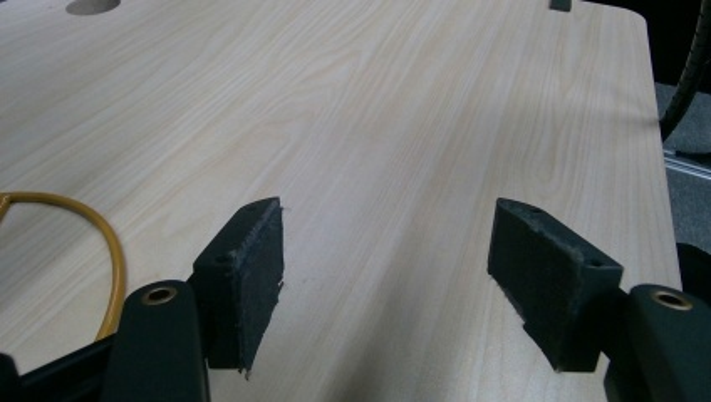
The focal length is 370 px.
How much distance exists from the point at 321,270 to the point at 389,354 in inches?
2.02

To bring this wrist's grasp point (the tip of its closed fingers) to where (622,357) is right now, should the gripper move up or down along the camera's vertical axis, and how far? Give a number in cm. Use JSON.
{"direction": "down", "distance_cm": 2.1}

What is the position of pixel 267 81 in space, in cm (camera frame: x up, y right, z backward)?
(9.4, -6.9, -28.4)

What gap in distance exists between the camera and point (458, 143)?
9.63 inches

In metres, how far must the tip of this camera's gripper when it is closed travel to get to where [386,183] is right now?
0.108

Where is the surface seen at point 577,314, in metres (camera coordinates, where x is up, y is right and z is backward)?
(-0.022, 0.043, -0.071)

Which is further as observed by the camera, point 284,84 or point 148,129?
point 284,84

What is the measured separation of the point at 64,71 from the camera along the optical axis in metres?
0.285

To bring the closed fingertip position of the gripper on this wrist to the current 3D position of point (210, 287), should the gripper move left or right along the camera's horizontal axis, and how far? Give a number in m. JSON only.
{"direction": "left", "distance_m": 0.037}

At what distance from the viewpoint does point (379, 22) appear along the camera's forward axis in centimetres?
35.2

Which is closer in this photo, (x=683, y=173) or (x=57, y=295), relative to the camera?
(x=57, y=295)

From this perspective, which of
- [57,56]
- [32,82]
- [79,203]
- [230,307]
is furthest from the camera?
[57,56]

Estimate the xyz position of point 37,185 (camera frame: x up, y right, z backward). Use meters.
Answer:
(0.010, -0.185, -0.210)

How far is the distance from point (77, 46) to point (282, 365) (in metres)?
0.330

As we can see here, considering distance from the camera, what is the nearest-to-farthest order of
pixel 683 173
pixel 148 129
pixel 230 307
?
pixel 230 307 < pixel 148 129 < pixel 683 173

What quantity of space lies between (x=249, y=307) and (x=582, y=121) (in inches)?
10.99

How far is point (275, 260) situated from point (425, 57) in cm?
27.1

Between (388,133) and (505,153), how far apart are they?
0.079 metres

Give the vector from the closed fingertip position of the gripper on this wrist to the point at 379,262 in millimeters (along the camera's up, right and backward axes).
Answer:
(-24, 3, -72)

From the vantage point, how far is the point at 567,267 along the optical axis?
7.2 centimetres

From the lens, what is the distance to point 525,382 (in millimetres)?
151

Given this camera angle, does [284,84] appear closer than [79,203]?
No

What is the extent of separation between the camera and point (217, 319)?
71 millimetres

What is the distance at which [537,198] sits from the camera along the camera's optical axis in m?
0.216

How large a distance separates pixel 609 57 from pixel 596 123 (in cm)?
10.8

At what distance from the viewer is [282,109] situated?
0.261 m

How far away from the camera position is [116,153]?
0.229 metres
